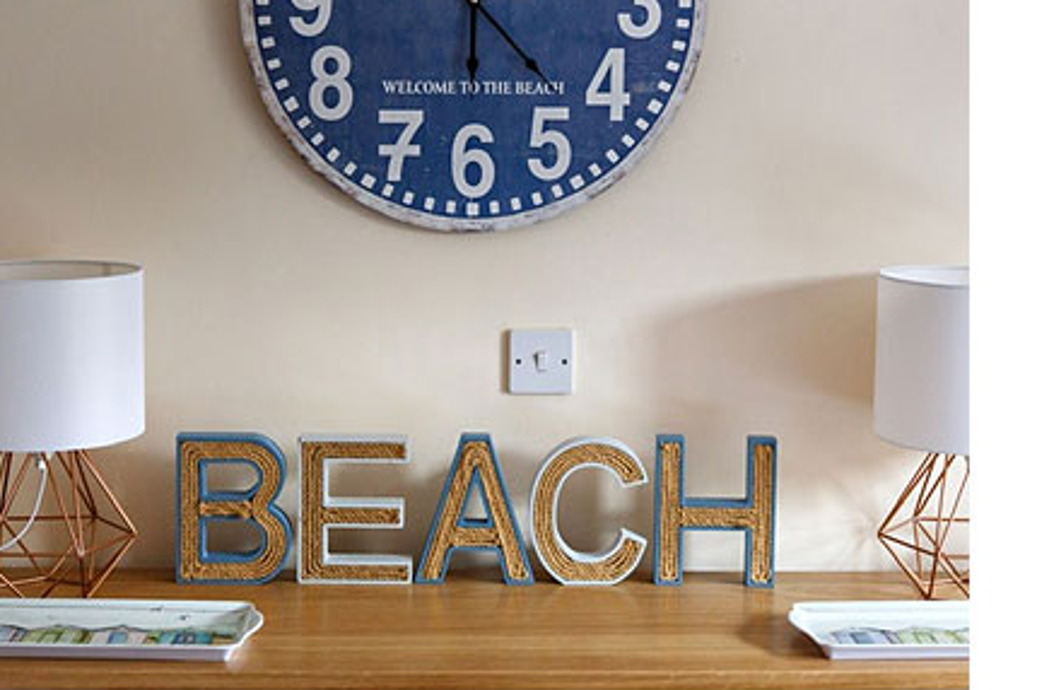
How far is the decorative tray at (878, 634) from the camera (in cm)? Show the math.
Edge pixels: (789, 623), (970, 623)
Real span ≈ 23.2 cm
Span in the image = 970 − 789 = 181 px
Focal length ≈ 1230 px
Distance = focal length × real span / span in the image = 1230 × 23.2 / 181 = 157.7 cm
